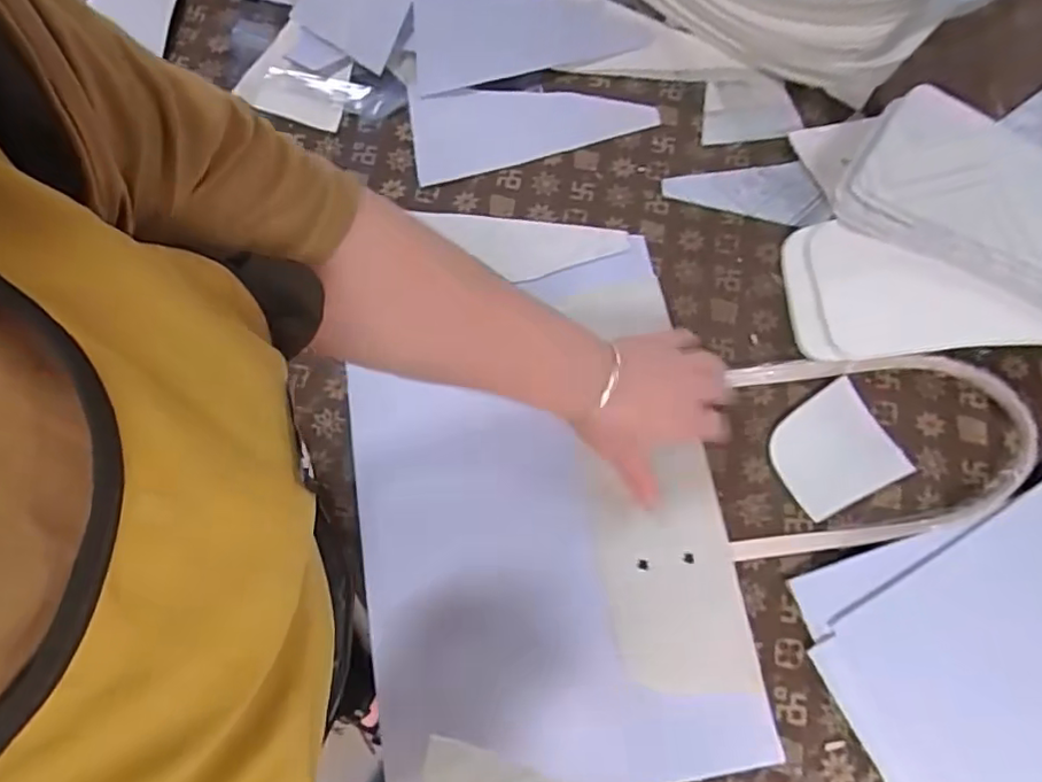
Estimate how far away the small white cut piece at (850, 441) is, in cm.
51.4
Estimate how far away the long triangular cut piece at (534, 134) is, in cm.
62.2
